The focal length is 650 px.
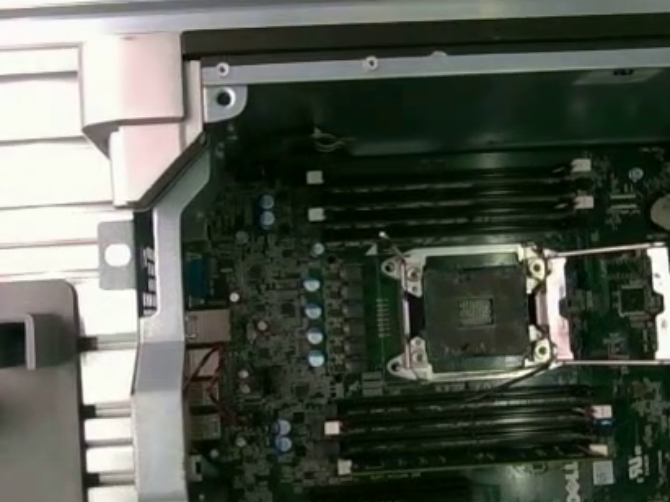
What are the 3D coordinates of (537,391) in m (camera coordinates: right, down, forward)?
(0.112, 0.079, 0.366)

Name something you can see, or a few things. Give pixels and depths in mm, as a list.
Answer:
- processor socket (468,315): 367 mm

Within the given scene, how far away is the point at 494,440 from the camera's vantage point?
1.182ft

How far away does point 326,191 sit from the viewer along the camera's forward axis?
1.182ft

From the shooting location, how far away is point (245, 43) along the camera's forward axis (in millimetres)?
215

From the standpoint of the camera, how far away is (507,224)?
1.228 feet

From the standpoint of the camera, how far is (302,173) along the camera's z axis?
36.0 centimetres

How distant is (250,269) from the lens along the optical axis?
357 mm

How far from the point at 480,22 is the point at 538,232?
17.8 cm

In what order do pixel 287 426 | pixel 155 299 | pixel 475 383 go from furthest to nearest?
pixel 475 383 → pixel 287 426 → pixel 155 299

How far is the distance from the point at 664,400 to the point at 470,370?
114 mm

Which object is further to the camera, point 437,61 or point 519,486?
point 519,486

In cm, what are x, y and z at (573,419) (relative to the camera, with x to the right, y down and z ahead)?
(13.1, 9.4, 36.4)

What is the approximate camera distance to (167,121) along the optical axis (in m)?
0.211

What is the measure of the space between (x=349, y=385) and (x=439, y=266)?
0.083 meters

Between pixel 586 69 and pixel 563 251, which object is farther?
pixel 563 251

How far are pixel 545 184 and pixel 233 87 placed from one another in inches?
8.71

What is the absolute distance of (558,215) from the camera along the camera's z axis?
376 millimetres
